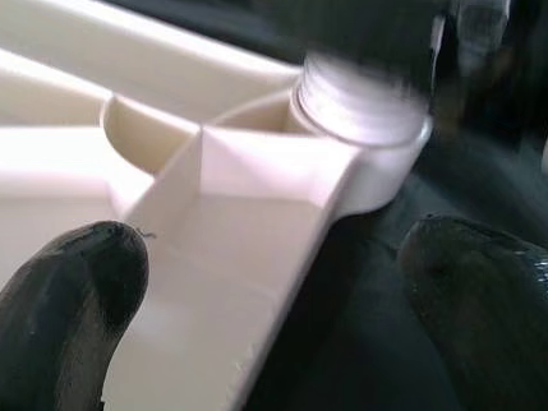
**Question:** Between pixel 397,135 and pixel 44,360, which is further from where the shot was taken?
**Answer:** Pixel 397,135 sits farther back.

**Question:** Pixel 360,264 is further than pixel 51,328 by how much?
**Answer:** 0.147 m farther.

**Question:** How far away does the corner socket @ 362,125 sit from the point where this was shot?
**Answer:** Depth: 0.185 m.

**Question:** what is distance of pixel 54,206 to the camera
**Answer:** I'd say 0.180 m.

